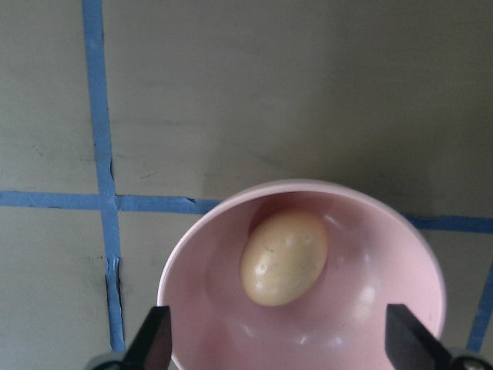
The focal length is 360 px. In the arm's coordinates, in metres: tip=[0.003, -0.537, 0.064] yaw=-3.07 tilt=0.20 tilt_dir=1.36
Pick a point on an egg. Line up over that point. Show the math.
Egg: pixel (283, 260)
Where the gripper would land: (275, 281)
Error right in the picture ≈ 0.004 m
Error up in the picture ≈ 0.012 m
Picture right, in the arm's axes = (cos(yaw), sin(yaw)) = (cos(-3.07), sin(-3.07)) = (-0.997, -0.072)
Picture up, in the arm's axes = (-sin(yaw), cos(yaw)) = (0.072, -0.997)
Move = error right × picture right + error up × picture up = 0.004 × (-0.997, -0.072) + 0.012 × (0.072, -0.997) = (-0.003, -0.012) m
Goal = tip + move = (0.003, -0.537) + (-0.003, -0.012) = (0.000, -0.549) m
Distance to move = √((-0.003)² + (-0.012)²) = 0.012 m
Already lined up (within 0.02 m)? 0.012 < 0.02, so yes
